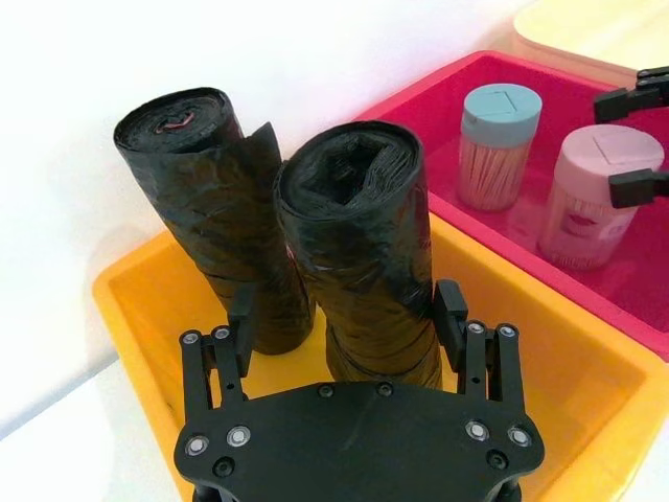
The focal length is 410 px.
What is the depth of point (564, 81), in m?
0.305
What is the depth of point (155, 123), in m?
0.159
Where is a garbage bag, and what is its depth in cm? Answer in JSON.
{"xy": [207, 177], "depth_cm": 14.9}
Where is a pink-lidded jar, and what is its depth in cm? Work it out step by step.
Location: (583, 229)
Edges: (554, 174), (633, 215)
Span in pixels = √((633 − 554)² + (215 − 174)²) = 89 px
Real span ≈ 4.9 cm
Depth = focal length × real span ÷ span in pixels = 410 × 4.9 ÷ 89 = 22.6 cm
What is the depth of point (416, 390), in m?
0.114
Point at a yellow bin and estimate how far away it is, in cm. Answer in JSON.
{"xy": [596, 386], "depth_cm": 18.2}
